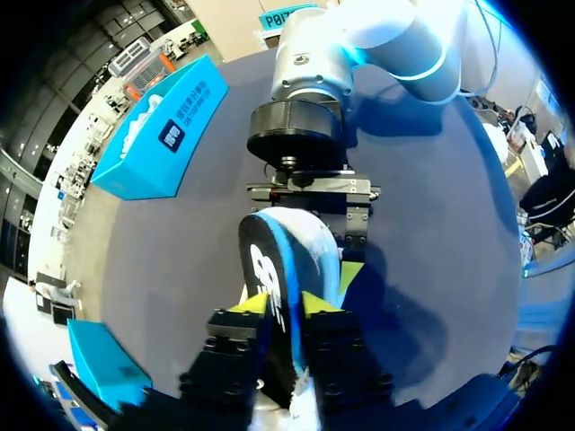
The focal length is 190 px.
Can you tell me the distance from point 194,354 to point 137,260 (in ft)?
0.801

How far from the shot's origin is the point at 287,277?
0.310ft

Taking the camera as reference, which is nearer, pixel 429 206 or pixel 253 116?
pixel 253 116

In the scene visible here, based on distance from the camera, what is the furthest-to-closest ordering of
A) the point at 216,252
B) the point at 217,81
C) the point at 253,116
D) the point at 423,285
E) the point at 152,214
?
the point at 217,81 → the point at 152,214 → the point at 216,252 → the point at 423,285 → the point at 253,116

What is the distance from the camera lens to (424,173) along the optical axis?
211mm

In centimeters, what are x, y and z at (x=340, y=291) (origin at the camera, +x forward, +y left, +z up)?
(15.6, -4.9, -6.4)

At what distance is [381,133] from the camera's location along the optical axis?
25.2 centimetres

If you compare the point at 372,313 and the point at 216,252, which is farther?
the point at 216,252

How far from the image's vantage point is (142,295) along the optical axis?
0.283 meters

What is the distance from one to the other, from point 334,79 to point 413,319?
0.269 meters

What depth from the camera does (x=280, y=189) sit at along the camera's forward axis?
0.189 meters

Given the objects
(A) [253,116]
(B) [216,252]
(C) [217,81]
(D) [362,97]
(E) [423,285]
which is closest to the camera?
(A) [253,116]

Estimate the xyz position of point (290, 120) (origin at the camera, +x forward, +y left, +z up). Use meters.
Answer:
(0.105, -0.003, 0.061)

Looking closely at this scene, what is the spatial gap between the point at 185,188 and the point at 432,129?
0.473 m

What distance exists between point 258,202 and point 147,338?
0.358 meters

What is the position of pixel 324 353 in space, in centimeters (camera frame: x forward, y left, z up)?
(6.1, -1.5, -5.3)

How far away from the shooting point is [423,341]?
14.4cm

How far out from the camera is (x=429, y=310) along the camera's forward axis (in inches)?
6.13

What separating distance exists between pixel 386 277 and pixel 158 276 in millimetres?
366

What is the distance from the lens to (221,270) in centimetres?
25.1

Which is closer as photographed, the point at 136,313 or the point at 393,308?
the point at 393,308

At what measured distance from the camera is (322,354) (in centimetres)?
6.1

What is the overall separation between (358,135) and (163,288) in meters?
0.421
